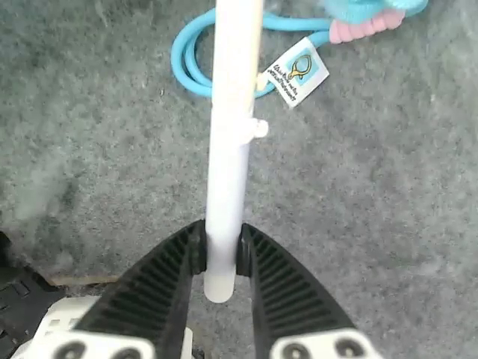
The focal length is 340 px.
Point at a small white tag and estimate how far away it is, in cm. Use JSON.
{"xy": [299, 70], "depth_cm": 19.0}
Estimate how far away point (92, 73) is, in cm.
17.9
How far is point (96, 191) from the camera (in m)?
0.195
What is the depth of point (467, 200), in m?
0.225
